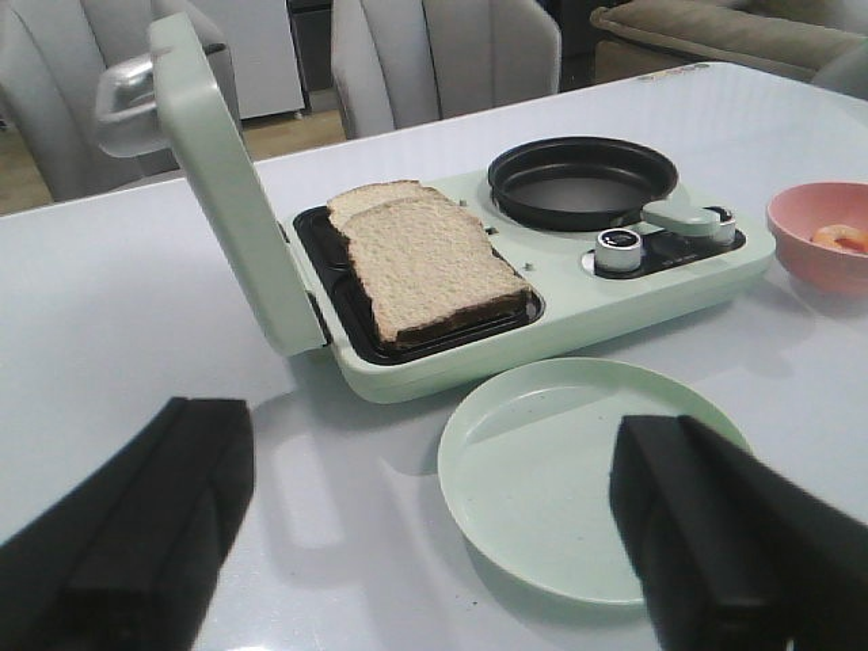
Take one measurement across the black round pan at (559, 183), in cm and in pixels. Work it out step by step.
True size ≈ 15.8 cm
Edge pixels: (490, 184), (674, 184)
Size in pixels = 674 - 490 = 184 px
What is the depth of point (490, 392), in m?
0.448
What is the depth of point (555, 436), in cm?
43.1
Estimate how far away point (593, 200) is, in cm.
59.5
